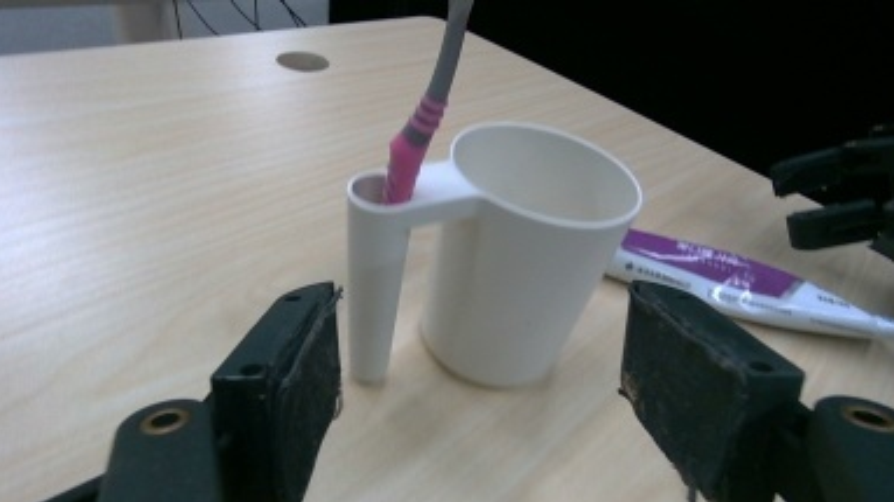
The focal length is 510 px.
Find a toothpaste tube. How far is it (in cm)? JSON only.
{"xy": [748, 288], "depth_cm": 29.5}
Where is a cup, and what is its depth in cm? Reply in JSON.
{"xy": [493, 323], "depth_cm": 20.8}
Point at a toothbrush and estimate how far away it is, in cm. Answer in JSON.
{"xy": [411, 143], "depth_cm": 14.8}
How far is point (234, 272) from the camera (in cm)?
26.3
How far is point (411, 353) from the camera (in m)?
0.244
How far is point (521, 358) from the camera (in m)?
0.223
